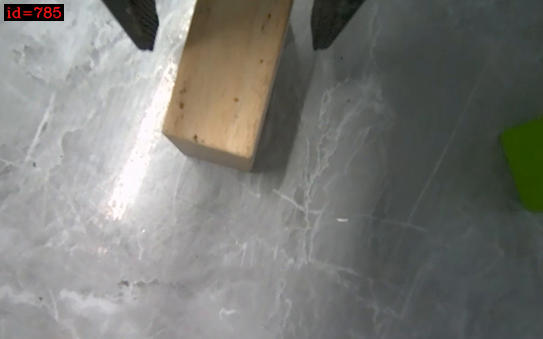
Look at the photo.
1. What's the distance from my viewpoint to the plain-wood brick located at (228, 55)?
9.1 centimeters
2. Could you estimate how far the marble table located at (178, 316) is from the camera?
11.0 centimeters
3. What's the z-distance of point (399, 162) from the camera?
12.7 centimeters
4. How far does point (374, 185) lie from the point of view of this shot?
12.5 centimeters
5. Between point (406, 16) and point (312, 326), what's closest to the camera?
Point (312, 326)
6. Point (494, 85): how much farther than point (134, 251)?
2.3 centimeters
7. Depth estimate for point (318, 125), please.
12.6 centimeters
